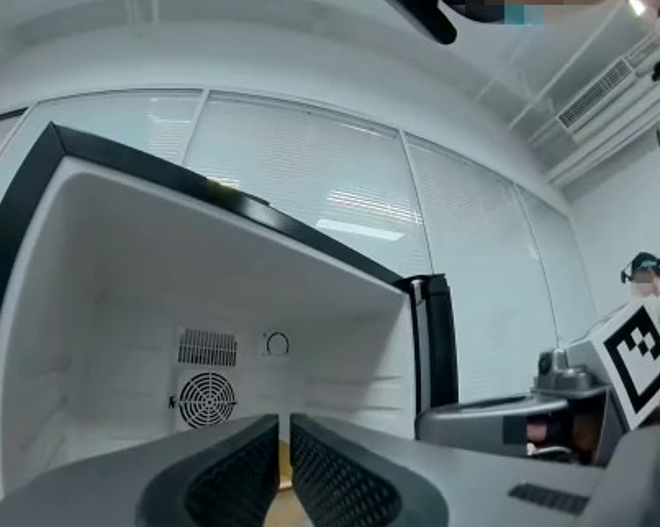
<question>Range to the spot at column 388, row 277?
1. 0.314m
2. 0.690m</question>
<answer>1.</answer>
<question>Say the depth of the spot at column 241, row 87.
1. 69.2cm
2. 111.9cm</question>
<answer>2.</answer>
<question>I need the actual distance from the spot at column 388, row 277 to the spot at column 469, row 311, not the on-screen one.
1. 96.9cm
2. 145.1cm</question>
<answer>1.</answer>
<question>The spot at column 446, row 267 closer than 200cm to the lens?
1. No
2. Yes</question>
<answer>2.</answer>
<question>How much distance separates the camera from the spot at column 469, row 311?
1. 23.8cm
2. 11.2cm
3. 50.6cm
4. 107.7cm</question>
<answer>4.</answer>
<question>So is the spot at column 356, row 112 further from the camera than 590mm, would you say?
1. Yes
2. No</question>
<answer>1.</answer>
